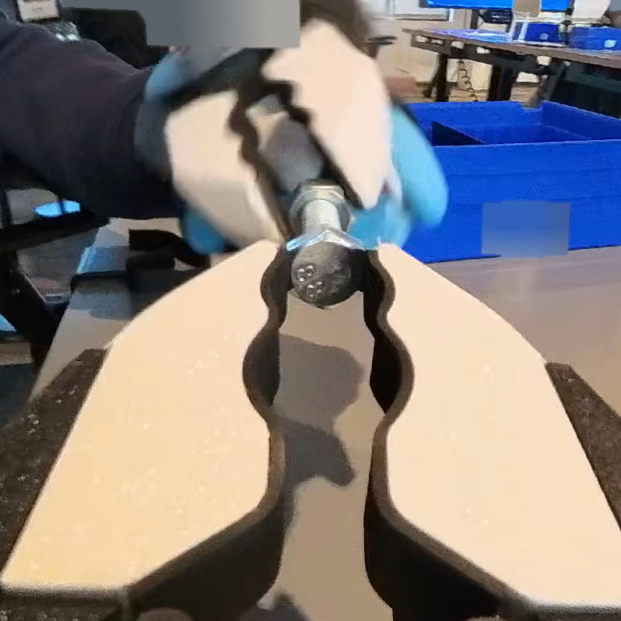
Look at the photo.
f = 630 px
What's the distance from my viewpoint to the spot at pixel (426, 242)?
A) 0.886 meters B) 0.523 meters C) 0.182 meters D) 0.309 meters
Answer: B
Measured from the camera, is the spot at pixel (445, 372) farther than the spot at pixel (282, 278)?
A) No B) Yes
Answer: A
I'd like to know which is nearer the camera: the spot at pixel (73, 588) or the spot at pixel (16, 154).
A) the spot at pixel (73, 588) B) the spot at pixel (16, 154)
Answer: A
